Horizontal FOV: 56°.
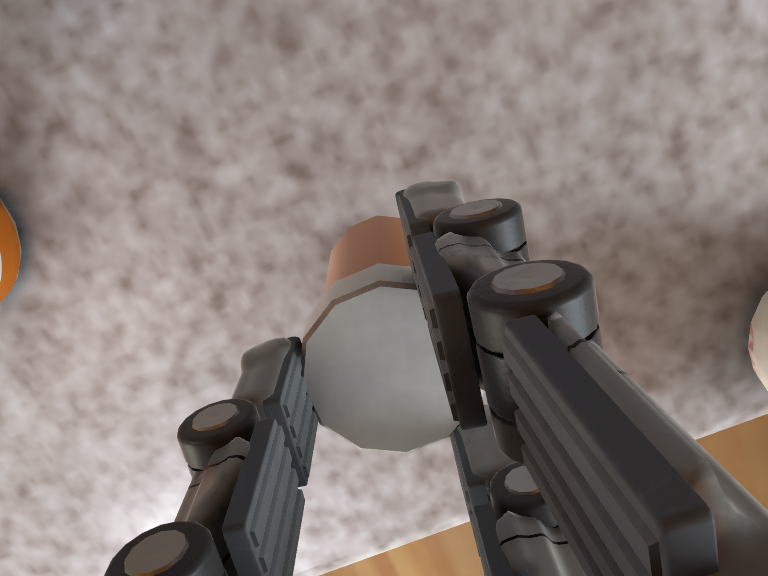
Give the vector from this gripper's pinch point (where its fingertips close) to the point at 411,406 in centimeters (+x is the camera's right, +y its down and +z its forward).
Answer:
(0.9, 0.3, 1.3)

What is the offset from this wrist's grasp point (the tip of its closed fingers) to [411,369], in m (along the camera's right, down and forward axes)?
(0.009, -0.006, 0.010)

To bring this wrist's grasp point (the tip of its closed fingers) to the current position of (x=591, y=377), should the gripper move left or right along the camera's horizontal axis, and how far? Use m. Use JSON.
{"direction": "right", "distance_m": 0.021}

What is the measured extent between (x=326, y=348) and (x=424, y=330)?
0.070 feet

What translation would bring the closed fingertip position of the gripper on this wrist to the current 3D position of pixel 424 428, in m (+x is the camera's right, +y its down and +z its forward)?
(0.012, 0.008, 0.015)

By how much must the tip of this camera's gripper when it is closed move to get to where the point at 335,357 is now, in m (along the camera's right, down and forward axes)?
(-0.008, -0.008, 0.009)

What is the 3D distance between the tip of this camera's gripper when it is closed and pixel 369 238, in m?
0.063

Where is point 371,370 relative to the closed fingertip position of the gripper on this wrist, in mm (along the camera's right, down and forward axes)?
(0, -5, 10)

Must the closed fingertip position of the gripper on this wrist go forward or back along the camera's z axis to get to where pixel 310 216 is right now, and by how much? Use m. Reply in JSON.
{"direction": "forward", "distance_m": 0.150}

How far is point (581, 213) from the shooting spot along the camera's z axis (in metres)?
0.296

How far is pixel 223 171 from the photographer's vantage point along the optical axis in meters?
0.288

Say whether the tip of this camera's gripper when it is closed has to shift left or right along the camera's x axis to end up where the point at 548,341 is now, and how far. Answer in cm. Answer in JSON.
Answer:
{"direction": "right", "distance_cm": 1.9}

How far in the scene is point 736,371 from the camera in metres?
0.320

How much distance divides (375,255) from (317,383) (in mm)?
39

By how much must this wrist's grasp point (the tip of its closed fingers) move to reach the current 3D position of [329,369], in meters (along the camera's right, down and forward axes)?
(-0.009, -0.006, 0.010)

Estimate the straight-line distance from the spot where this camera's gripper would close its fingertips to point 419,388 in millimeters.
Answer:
16

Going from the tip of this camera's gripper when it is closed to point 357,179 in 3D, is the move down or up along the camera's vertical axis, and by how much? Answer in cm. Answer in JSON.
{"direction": "up", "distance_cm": 6.7}

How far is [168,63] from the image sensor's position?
10.81 inches

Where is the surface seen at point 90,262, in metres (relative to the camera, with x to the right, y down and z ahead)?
(-0.123, -0.011, 0.300)

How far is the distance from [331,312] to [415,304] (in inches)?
0.70
